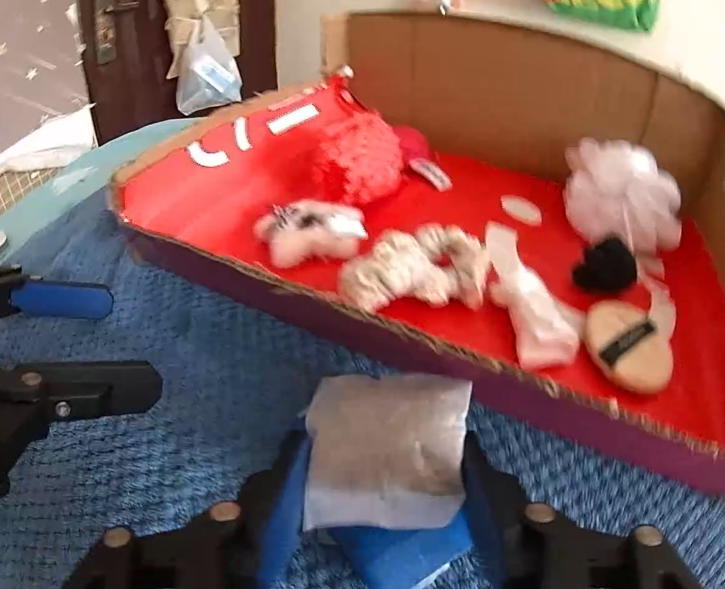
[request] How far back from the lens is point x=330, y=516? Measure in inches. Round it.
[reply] It's 4in away.
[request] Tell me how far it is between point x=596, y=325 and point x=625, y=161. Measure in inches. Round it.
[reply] Looks like 5in.
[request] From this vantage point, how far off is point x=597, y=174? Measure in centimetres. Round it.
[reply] About 22cm from the camera.
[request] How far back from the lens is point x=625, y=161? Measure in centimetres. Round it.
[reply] Point x=625, y=161 sits about 20cm away.
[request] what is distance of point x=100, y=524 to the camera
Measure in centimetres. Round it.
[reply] Depth: 10cm.
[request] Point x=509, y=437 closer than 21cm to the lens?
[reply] yes
